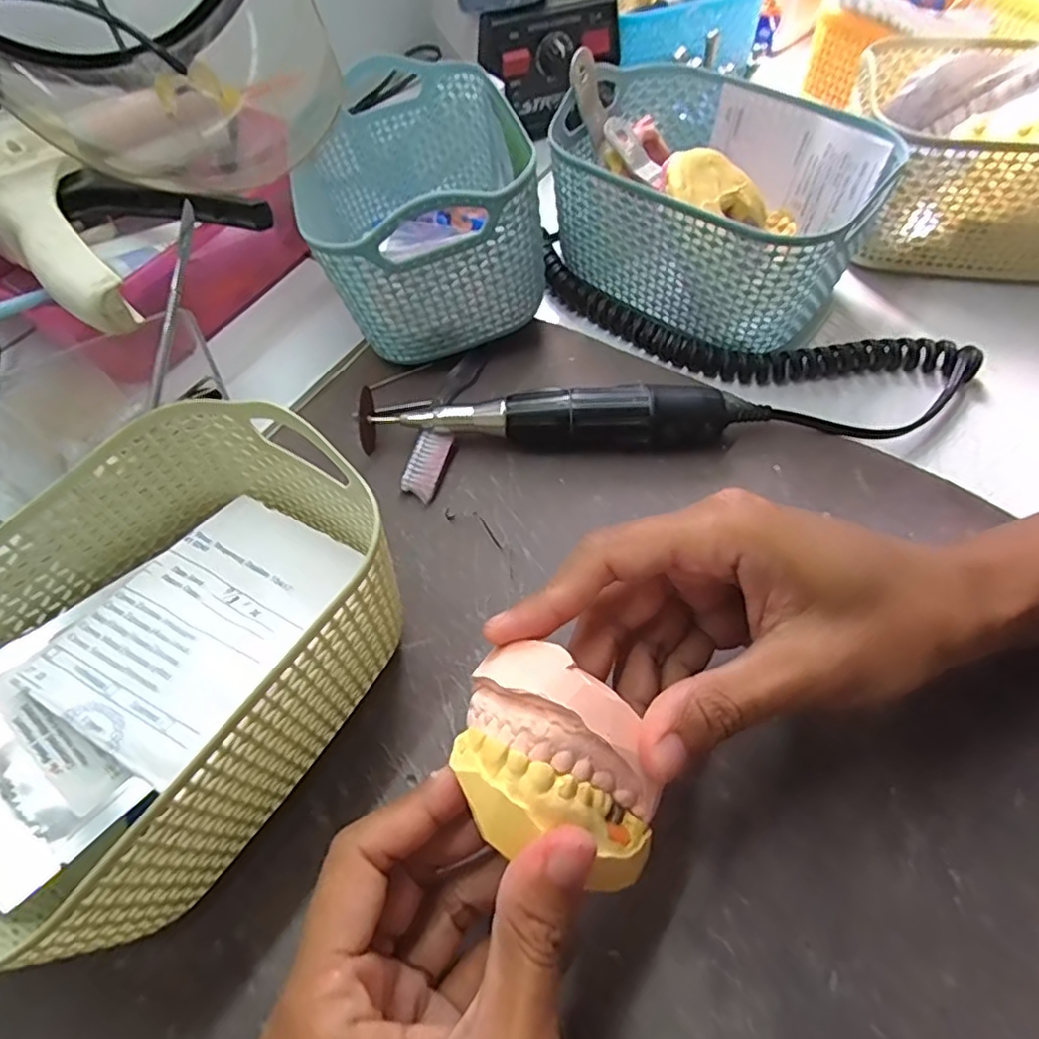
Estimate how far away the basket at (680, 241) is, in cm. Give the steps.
Edge pixels: (548, 128), (868, 228)
Physical size: about 19.0 cm
Size in pixels = sqrt((868 - 548)^2 + (228 - 128)^2) = 335 px
Focal length: about 630 px
Depth = focal length * physical size / size in pixels = 630 * 19.0 / 335 = 35.7 cm
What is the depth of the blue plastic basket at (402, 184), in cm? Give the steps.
Edge pixels: (413, 57), (413, 365)
Physical size: about 17.4 cm
Size in pixels = 365 - 57 = 308 px
Depth = focal length * physical size / size in pixels = 630 * 17.4 / 308 = 35.6 cm
